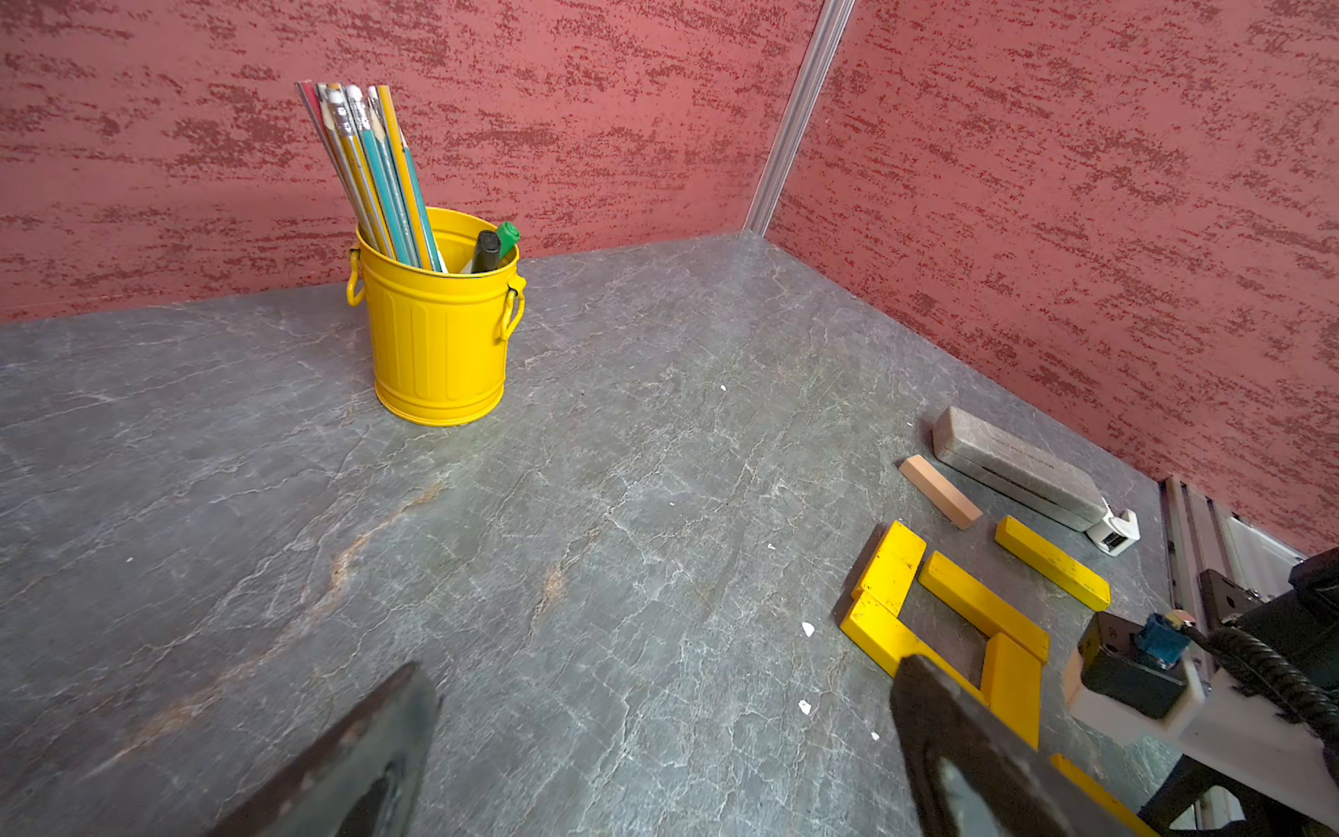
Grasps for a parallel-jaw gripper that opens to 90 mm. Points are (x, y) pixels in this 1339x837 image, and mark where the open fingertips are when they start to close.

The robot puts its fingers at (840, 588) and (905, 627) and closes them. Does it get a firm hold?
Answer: Yes

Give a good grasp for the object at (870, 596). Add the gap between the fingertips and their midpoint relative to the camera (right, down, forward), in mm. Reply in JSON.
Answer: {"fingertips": [[849, 560], [915, 609]], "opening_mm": 55, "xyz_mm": [166, 122, 359]}

